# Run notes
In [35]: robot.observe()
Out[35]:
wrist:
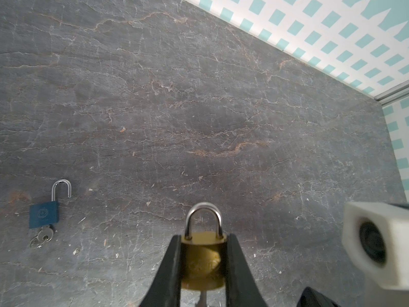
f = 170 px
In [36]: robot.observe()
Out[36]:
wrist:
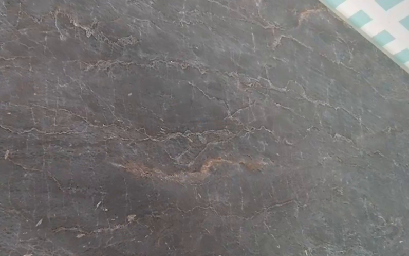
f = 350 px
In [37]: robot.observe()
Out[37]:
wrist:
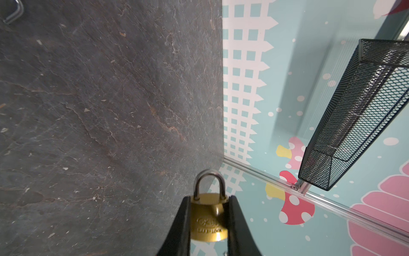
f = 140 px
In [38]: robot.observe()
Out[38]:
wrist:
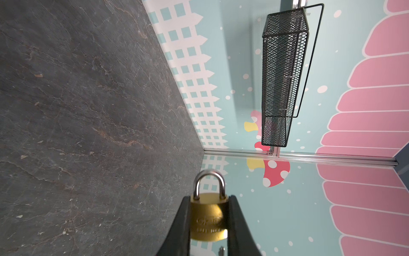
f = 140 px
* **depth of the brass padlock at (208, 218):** 75 mm
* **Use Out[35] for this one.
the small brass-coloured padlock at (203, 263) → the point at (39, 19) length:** 407 mm
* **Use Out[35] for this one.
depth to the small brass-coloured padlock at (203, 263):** 77 mm
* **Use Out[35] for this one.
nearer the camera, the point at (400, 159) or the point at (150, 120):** the point at (150, 120)
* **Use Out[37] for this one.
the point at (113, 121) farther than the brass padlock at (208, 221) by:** 152 mm
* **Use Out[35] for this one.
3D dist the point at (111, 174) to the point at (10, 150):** 119 mm
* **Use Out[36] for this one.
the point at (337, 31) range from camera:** 559 mm
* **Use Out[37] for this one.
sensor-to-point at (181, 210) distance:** 75 mm
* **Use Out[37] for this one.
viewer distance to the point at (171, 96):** 328 mm
